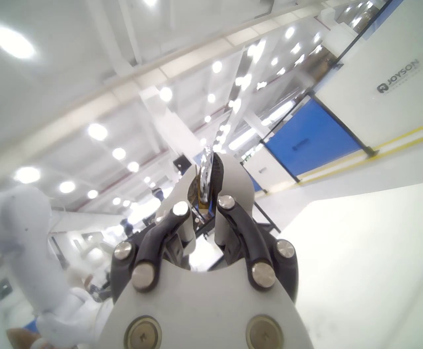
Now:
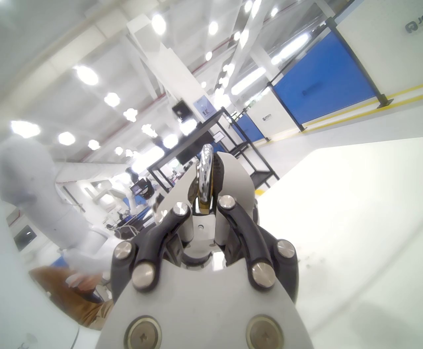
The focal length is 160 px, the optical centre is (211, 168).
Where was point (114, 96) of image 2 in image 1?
[120, 150]
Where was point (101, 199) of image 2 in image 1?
[89, 253]
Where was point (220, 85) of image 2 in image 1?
[218, 142]
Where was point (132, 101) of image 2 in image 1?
[136, 155]
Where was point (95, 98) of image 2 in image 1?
[101, 151]
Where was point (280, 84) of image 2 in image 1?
[272, 141]
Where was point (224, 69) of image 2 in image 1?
[221, 129]
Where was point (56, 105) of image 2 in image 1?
[63, 155]
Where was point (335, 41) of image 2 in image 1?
[316, 105]
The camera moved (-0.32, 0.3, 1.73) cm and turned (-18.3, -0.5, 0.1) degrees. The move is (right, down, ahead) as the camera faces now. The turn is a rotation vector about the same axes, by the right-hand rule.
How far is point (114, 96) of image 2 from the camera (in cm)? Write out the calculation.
Same point in image 1: (120, 150)
Lens distortion: too large to triangulate
Depth by eye ≈ 331.1 cm
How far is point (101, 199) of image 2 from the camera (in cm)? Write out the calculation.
Same point in image 1: (89, 253)
Lens distortion: too large to triangulate
Depth by eye ≈ 482.9 cm
